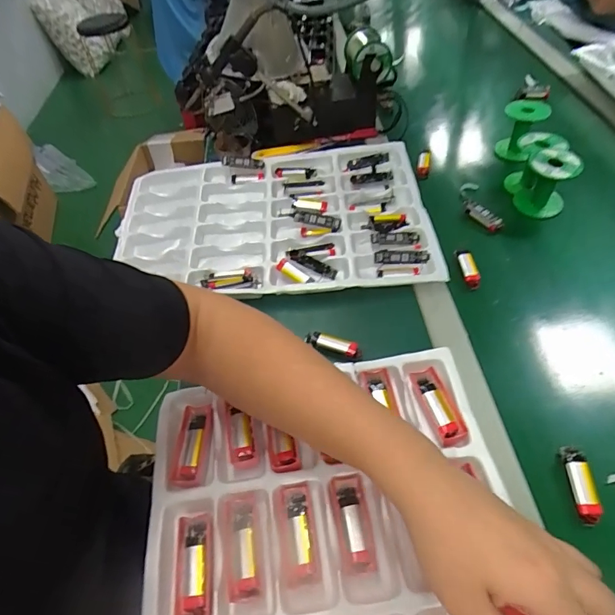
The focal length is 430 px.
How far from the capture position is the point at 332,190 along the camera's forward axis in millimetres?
708

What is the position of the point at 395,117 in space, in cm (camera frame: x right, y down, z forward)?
(16.9, -35.9, 84.5)

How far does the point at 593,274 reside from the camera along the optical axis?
575mm

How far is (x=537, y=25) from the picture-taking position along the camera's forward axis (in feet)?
4.004

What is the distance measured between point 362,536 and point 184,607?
0.501ft

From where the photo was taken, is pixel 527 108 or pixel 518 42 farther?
pixel 518 42

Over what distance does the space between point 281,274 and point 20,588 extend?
0.427 meters

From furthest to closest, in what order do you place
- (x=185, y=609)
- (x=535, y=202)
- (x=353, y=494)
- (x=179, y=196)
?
(x=179, y=196), (x=535, y=202), (x=353, y=494), (x=185, y=609)

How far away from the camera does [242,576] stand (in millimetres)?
339

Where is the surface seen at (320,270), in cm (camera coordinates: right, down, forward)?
(1.8, -5.0, 58.7)

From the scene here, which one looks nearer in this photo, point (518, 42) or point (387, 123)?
point (387, 123)

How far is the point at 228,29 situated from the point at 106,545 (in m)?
0.810

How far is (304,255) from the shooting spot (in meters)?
0.592

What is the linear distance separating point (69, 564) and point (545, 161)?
2.514 feet

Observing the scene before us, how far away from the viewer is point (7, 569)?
377 mm

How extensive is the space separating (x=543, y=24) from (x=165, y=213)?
1181 millimetres

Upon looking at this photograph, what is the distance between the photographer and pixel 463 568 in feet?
0.843

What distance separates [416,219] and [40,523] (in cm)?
57.4

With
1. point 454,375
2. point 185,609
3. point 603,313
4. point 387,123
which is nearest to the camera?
point 185,609

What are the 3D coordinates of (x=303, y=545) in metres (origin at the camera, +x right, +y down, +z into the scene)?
(-0.003, 0.201, 0.353)

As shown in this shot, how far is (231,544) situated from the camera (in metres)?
0.358

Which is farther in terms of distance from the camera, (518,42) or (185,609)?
(518,42)

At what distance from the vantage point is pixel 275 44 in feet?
2.683
